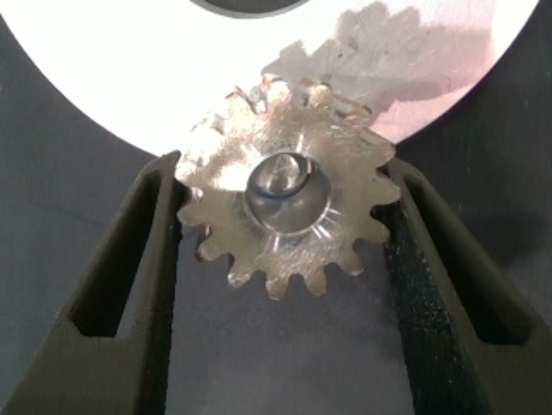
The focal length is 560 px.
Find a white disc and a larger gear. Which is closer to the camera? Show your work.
White disc: at (405, 28), depth ≈ 13.1 cm
Larger gear: at (283, 158), depth ≈ 10.0 cm
Comparison: 10.0 < 13.1
Closer: larger gear
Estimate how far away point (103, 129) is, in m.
0.162
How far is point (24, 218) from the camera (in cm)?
18.3
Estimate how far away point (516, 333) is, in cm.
7.9
